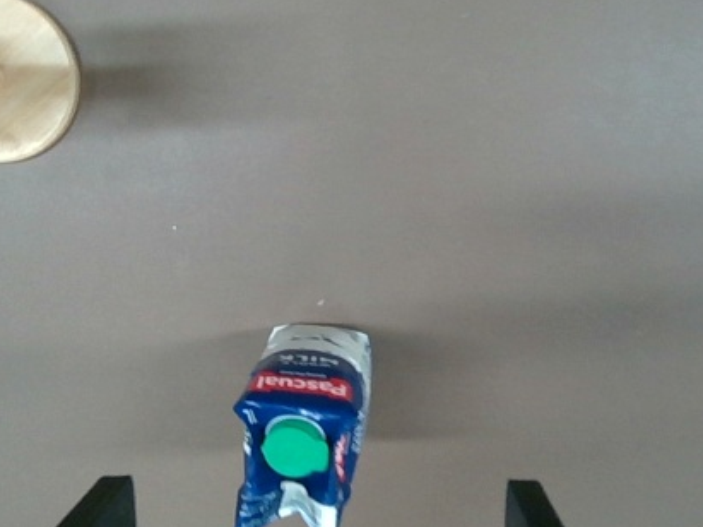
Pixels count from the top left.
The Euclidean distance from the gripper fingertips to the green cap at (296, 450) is 7 inches.
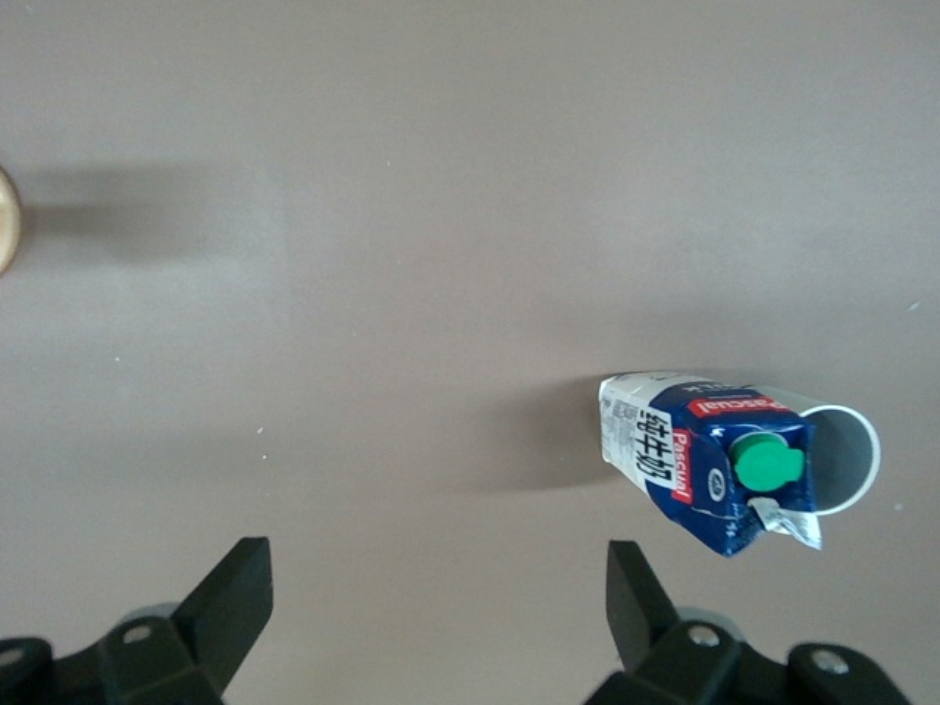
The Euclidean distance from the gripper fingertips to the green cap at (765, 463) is 9 inches.
